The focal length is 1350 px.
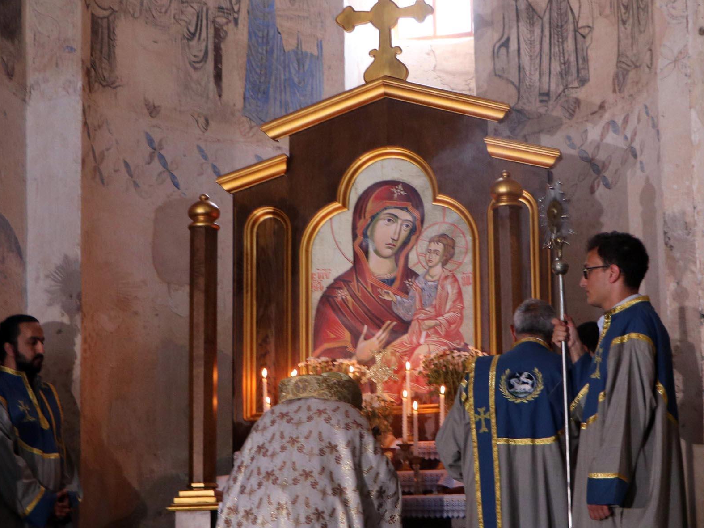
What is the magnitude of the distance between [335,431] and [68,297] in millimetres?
3299

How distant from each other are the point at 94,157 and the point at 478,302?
291cm

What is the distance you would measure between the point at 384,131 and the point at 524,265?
1.27 meters

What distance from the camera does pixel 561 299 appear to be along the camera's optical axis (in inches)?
238

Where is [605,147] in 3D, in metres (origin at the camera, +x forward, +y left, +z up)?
(9.37, -1.75, 0.80)

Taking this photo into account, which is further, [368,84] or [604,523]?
[368,84]

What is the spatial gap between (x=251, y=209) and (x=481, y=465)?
3.07 m

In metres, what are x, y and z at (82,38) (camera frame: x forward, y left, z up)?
(9.29, 1.83, 1.52)

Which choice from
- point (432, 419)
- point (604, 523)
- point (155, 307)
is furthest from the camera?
point (155, 307)

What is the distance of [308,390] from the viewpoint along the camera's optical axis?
20.6 ft

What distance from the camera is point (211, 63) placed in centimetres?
1015

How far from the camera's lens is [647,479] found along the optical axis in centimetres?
531

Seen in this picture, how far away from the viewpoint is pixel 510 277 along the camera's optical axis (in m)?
7.99

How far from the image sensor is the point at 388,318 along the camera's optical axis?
844 centimetres

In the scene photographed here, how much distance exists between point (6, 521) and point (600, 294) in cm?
365

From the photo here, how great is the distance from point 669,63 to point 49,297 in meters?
4.22

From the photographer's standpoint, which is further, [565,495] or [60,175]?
[60,175]

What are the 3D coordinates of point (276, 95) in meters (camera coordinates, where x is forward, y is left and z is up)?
(10.33, 0.57, 1.27)

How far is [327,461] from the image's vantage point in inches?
240

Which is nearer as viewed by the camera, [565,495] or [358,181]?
[565,495]

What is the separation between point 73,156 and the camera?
9067 millimetres

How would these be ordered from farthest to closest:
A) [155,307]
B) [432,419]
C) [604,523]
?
1. [155,307]
2. [432,419]
3. [604,523]

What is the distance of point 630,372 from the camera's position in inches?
213
